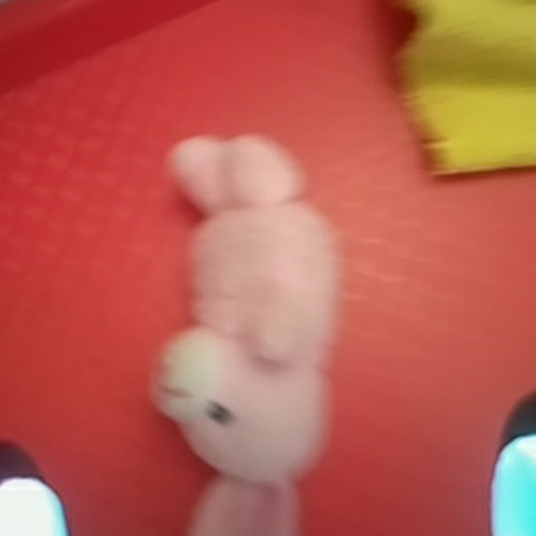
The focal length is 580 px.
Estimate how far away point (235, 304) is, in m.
0.13
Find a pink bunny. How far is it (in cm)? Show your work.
Position in the image: (244, 387)
Edge pixels: (158, 378), (327, 390)
Apparent size = √((327 - 158)² + (390 - 378)²) = 169 px
Actual size ≈ 3.8 cm
Depth = focal length · actual size / apparent size = 580 · 3.8 / 169 = 13.0 cm
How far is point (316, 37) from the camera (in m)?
0.18
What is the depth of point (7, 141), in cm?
17.1
